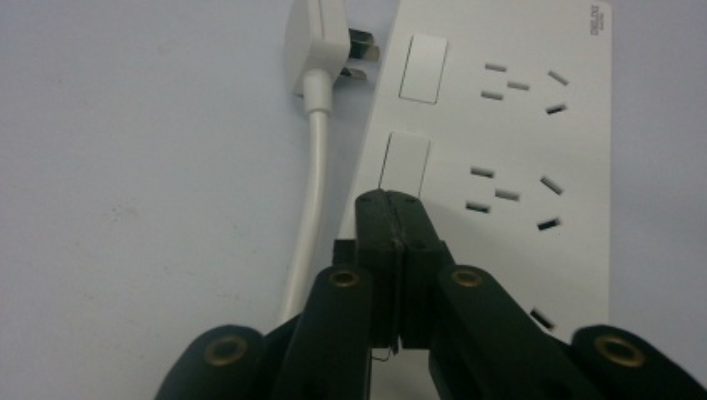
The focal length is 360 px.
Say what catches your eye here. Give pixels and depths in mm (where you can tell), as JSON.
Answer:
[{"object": "white rectangular plastic power strip", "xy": [519, 135], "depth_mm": 128}, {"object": "white round cable", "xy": [319, 50]}]

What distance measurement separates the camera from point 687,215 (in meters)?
0.144

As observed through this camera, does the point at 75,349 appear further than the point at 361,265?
Yes

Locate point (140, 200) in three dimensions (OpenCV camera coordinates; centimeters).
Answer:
(-8.8, 0.1, 15.0)

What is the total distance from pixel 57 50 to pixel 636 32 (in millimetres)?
279

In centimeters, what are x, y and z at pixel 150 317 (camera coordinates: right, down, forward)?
(-7.6, 4.4, 13.5)

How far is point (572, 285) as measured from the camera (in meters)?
0.112

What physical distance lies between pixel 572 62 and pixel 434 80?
0.177 feet

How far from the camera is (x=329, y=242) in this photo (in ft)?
0.463

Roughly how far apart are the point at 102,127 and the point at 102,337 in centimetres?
9.0

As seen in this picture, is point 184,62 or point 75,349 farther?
point 184,62

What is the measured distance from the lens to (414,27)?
0.144 m

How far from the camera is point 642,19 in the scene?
0.571 feet

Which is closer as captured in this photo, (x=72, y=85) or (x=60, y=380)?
(x=60, y=380)

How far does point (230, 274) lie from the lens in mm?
139

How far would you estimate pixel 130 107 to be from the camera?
164 millimetres

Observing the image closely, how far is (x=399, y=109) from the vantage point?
0.435 ft

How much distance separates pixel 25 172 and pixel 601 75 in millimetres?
237
